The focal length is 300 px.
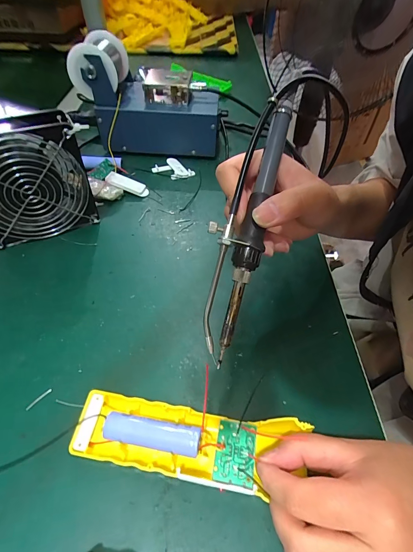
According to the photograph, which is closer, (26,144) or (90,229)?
(26,144)

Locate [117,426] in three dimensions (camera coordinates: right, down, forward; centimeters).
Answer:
(-6.1, 10.3, 20.6)

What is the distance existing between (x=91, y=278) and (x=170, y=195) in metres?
0.165

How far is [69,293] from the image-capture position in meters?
0.308

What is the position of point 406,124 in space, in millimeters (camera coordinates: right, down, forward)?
(178, -135, 266)

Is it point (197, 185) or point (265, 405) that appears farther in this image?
point (197, 185)

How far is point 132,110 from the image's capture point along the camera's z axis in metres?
0.425

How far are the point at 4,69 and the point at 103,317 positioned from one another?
98.9 cm

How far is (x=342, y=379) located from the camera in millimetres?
264

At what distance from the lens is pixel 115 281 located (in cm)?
31.9

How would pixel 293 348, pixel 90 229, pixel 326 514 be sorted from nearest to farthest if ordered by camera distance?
pixel 326 514, pixel 293 348, pixel 90 229

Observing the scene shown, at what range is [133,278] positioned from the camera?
324 millimetres

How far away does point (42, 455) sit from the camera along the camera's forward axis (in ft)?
0.712

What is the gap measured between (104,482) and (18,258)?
248 millimetres

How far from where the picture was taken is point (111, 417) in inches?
8.20

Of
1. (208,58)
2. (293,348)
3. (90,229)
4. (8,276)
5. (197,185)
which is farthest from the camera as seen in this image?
(208,58)

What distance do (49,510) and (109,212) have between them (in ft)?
1.011

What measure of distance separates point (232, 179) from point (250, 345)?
0.150 metres

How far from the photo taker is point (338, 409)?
0.808 ft

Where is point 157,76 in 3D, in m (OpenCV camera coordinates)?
(-0.078, -0.313, 0.473)

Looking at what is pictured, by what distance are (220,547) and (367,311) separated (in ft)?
0.962

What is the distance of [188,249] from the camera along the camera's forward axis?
1.166 ft

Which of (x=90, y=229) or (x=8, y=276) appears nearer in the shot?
(x=8, y=276)
